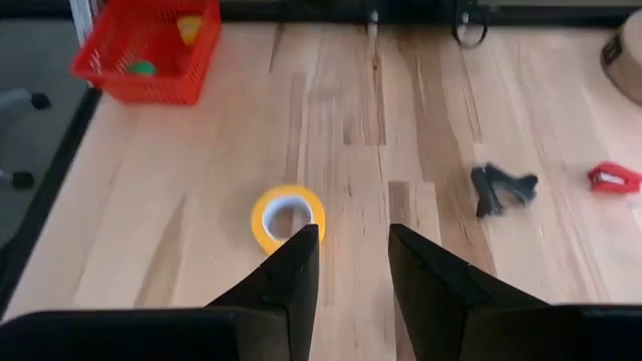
Question: Which should a helper touch first if told to work through the objects from left to right in this photo, the yellow tape roll or the black staple remover?
Answer: the yellow tape roll

Question: To pass between the black staple remover and the yellow tape roll without going around either, which side of the black staple remover should the fingers skim past, right or left?
Answer: left

